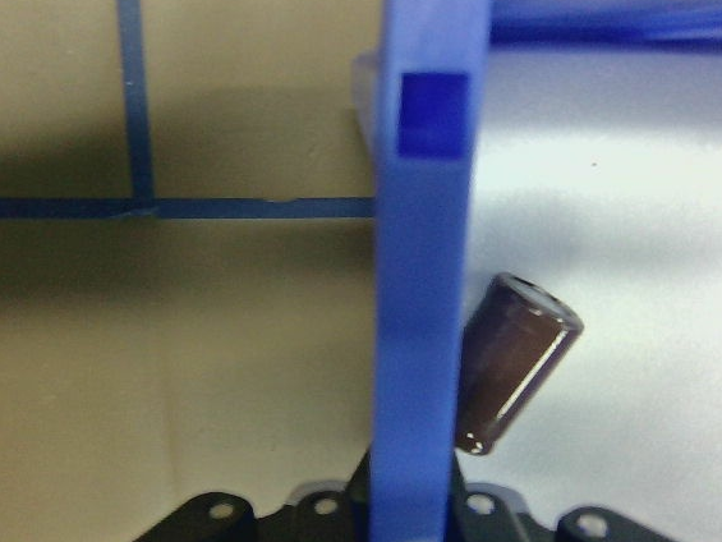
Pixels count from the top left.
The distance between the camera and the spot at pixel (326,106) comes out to 0.27m.
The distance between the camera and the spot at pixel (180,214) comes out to 0.28m.
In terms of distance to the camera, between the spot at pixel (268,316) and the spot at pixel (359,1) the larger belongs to the spot at pixel (268,316).
